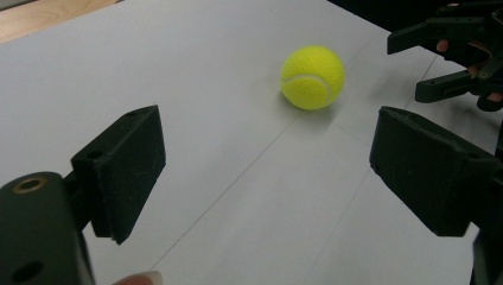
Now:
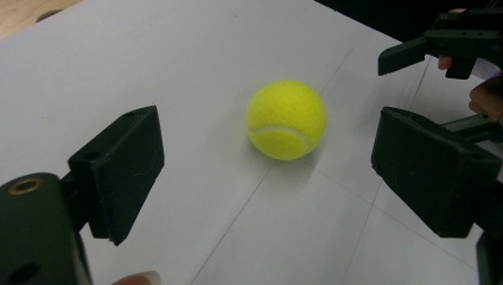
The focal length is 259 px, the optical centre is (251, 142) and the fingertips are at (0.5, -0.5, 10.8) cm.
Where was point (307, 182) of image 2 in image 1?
[325, 133]
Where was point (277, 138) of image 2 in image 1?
[305, 83]
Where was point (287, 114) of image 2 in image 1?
[315, 65]
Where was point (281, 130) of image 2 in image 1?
[309, 77]
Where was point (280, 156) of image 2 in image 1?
[305, 103]
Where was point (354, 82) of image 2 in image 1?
[367, 66]
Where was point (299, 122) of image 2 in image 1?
[324, 72]
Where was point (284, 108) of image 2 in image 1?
[313, 61]
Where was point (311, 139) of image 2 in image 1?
[332, 88]
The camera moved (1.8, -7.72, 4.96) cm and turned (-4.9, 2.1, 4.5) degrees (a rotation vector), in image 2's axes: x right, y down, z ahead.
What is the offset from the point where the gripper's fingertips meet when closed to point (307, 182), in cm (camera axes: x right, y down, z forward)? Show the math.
Same point in image 1: (325, 133)
Lens distortion: small
With the camera's turn undone = (325, 133) rotated by (4.9, -2.1, -4.5) degrees = (314, 106)
Parallax in y = 106 - 182 = -76 px
Pixels from centre = 106 - 142 = -36 px
Depth = (focal length * move down - pixels from centre * move ahead) / parallax = (259 * (-7.72) - (-36) * 4.96) / (-76) = (-1999.48 - (-178.56)) / (-76) = -1820.92 / (-76) = 24.0 cm
Right of the camera = (x - centre x) * depth / focal length = (307 - 251) * 24.0 / 259 = 5.2 cm
Down from the camera = (y - centre y) * depth / focal length = (182 - 142) * 24.0 / 259 = 3.7 cm
From the fingertips = (right, down, depth) - fingertips = (5.2, 3.7, 24.0) - (0.5, -0.5, 10.8) = (4.7, 4.2, 13.2) cm
Between the fingers? no
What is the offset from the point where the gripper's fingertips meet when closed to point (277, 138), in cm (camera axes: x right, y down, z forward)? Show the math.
Same point in image 1: (305, 83)
Lens distortion: small
With the camera's turn undone = (305, 83) rotated by (4.9, -2.1, -4.5) degrees = (291, 56)
Parallax in y = 56 - 138 = -82 px
Pixels from centre = 56 - 142 = -86 px
Depth = (focal length * move down - pixels from centre * move ahead) / parallax = (259 * (-7.72) - (-86) * 4.96) / (-82) = (-1999.48 - (-426.56)) / (-82) = -1572.92 / (-82) = 19.2 cm
Right of the camera = (x - centre x) * depth / focal length = (277 - 251) * 19.2 / 259 = 1.9 cm
Down from the camera = (y - centre y) * depth / focal length = (138 - 142) * 19.2 / 259 = -0.3 cm
From the fingertips = (right, down, depth) - fingertips = (1.9, -0.3, 19.2) - (0.5, -0.5, 10.8) = (1.4, 0.2, 8.4) cm
Between the fingers? no
